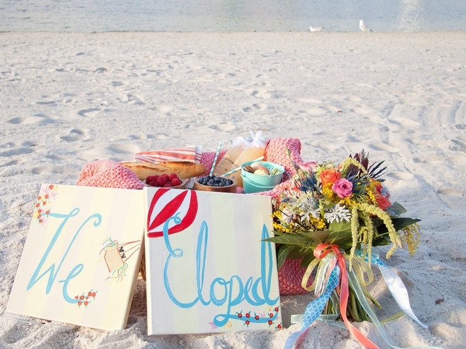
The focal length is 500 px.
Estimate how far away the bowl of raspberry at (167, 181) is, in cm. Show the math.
Edge pixels: (144, 181), (184, 181)
Actual size: about 23.0 cm
Apparent size = 184 - 144 = 40 px
Depth = focal length * actual size / apparent size = 500 * 23.0 / 40 = 287.5 cm
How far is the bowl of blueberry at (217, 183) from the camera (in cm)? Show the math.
Edge pixels: (194, 182), (237, 186)
Actual size: about 24.5 cm
Apparent size = sqrt((237 - 194)^2 + (186 - 182)^2) = 43 px
Depth = focal length * actual size / apparent size = 500 * 24.5 / 43 = 284.9 cm
